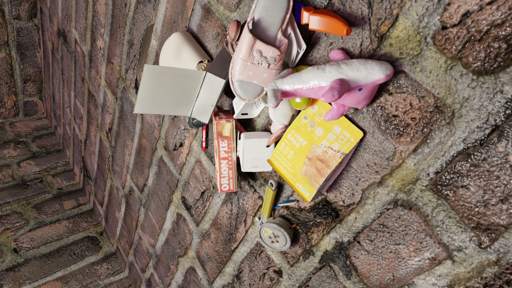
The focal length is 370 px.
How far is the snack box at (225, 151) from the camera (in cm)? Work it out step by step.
Opposite edges: (222, 110), (228, 192)
Real size ≈ 25.4 cm
Size in pixels = √((228 − 222)² + (192 − 110)²) = 82 px
Distance = focal length × real size ÷ size in pixels = 370 × 25.4 ÷ 82 = 114.6 cm
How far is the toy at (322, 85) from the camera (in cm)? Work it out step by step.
Opposite edges: (272, 107), (385, 61)
Real size ≈ 26.3 cm
Size in pixels = √((385 − 272)² + (107 − 61)²) = 122 px
Distance = focal length × real size ÷ size in pixels = 370 × 26.3 ÷ 122 = 79.8 cm
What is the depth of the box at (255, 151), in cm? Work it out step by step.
Opposite edges: (255, 131), (255, 172)
Real size ≈ 12.0 cm
Size in pixels = 172 − 131 = 41 px
Distance = focal length × real size ÷ size in pixels = 370 × 12.0 ÷ 41 = 108.3 cm
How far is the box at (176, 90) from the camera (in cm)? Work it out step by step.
Opposite edges: (139, 85), (225, 85)
Real size ≈ 23.3 cm
Size in pixels = 225 − 139 = 86 px
Distance = focal length × real size ÷ size in pixels = 370 × 23.3 ÷ 86 = 100.2 cm
